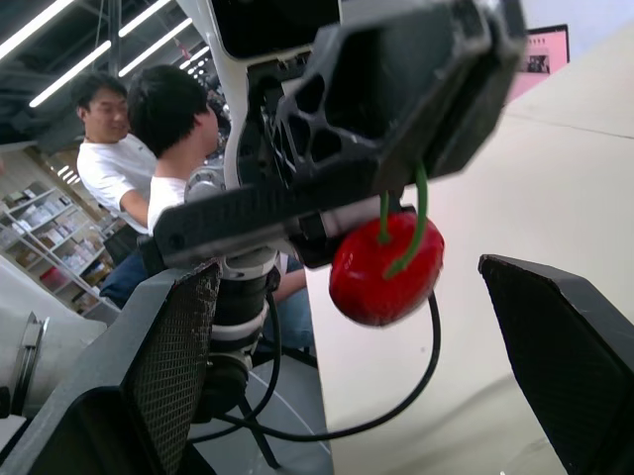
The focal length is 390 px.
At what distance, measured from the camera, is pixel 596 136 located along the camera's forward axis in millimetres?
427

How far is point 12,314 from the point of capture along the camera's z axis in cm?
25.6

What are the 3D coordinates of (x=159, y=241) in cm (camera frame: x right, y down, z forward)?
(-4.3, 0.1, 10.5)

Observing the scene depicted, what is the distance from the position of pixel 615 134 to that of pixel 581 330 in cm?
45.8

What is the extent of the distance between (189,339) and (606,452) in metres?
0.07

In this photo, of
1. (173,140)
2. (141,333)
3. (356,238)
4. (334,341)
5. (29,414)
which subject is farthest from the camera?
(173,140)

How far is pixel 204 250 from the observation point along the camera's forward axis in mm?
102

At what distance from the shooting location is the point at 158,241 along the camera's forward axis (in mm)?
105

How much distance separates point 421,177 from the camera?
0.250ft

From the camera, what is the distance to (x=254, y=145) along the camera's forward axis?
4.94 inches

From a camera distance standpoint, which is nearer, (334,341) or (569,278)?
(569,278)

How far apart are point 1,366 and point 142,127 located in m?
0.81

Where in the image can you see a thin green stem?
[420,212]

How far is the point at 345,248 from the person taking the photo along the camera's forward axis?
0.291ft

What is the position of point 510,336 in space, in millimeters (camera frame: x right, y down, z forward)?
(44, 23, 88)

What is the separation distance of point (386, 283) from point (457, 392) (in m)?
0.23

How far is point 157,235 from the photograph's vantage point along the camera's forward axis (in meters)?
0.11

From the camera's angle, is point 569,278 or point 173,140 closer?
point 569,278
